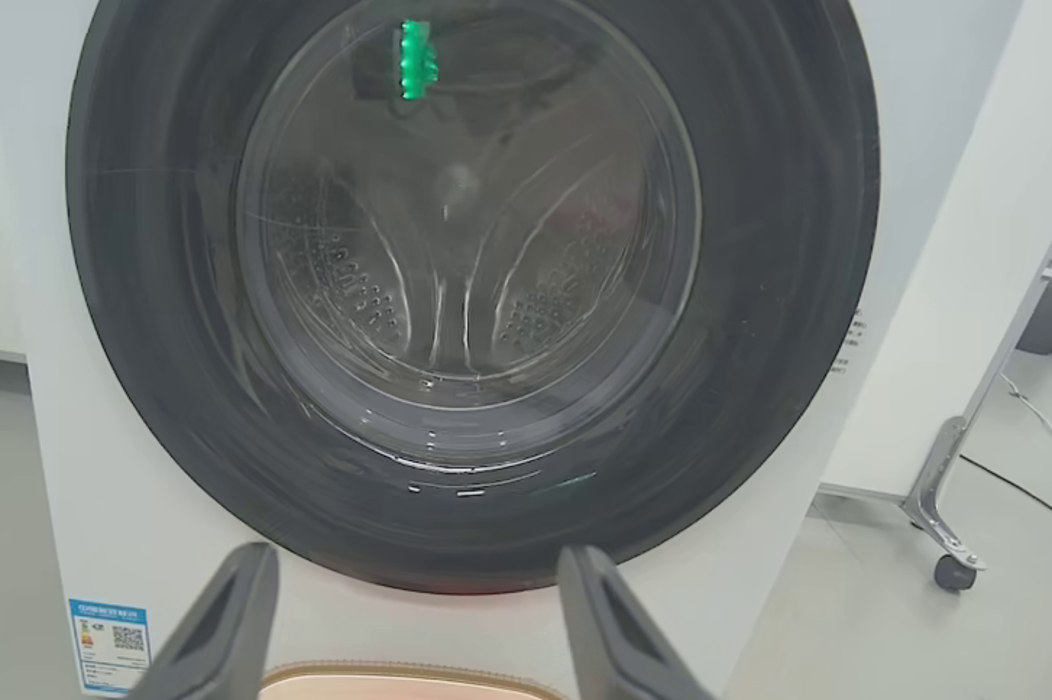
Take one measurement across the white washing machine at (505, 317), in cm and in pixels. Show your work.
Physical size ≈ 57.4 cm
Edge pixels: (25, 317), (889, 317)
Size in the image = 889 − 25 = 864 px
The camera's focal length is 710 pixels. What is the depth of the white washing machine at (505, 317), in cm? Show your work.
Depth = focal length × physical size ÷ size in the image = 710 × 57.4 ÷ 864 = 47.2 cm
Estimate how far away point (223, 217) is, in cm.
45.1
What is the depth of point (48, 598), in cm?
77.3
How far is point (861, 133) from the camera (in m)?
0.370
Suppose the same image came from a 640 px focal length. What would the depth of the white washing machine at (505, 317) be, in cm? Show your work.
Depth = focal length × physical size ÷ size in the image = 640 × 57.4 ÷ 864 = 42.5 cm
